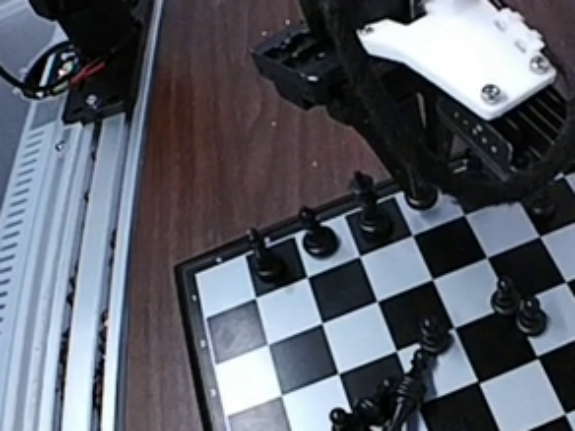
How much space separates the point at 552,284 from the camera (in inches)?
12.71

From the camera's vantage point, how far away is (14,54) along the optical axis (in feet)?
2.250

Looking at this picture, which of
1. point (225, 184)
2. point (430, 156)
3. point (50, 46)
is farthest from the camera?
point (50, 46)

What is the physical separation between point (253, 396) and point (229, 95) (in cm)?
26.0

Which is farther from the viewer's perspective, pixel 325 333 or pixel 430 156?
pixel 325 333

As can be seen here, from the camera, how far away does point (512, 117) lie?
0.227 meters

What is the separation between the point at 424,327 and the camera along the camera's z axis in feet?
1.022

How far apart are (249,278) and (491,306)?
13.9 cm

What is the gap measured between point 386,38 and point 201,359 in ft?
0.667

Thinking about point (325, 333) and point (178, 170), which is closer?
point (325, 333)

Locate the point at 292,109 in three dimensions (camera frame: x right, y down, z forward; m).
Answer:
(0.003, -0.077, 0.485)

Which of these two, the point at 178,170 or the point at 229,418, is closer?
the point at 229,418

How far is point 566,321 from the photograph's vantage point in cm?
30.8

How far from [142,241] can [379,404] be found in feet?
0.716

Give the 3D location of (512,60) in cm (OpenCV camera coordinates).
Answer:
(8.1, -5.8, 23.1)

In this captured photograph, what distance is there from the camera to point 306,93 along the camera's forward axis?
0.273m

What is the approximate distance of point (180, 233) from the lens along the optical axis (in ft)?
1.468

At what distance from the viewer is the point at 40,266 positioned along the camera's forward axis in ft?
1.532

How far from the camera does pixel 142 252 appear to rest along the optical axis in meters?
0.446

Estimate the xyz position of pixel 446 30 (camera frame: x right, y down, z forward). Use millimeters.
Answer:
(60, -72, 247)

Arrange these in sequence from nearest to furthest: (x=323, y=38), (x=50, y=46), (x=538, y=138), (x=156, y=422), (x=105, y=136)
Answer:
(x=538, y=138) → (x=323, y=38) → (x=156, y=422) → (x=105, y=136) → (x=50, y=46)

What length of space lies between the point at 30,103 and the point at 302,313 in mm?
390

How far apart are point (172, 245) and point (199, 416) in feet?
0.413
